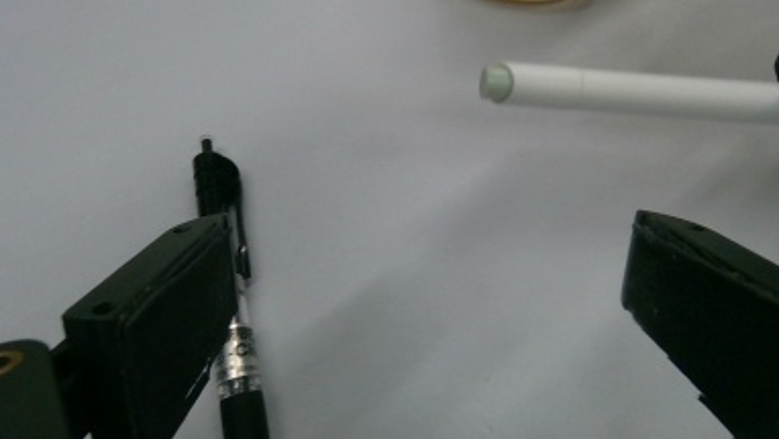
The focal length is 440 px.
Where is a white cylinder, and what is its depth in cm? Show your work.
Location: (523, 84)
Edges: (643, 112), (646, 74)
Size in the image = sqrt((646 - 643)^2 + (112 - 74)^2) = 38 px
True size ≈ 1.1 cm
Depth = focal length * true size / size in the image = 440 * 1.1 / 38 = 12.7 cm
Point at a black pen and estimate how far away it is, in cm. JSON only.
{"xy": [243, 425], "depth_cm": 11.9}
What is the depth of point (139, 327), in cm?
6.3
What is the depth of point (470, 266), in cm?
15.4
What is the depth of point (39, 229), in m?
0.154
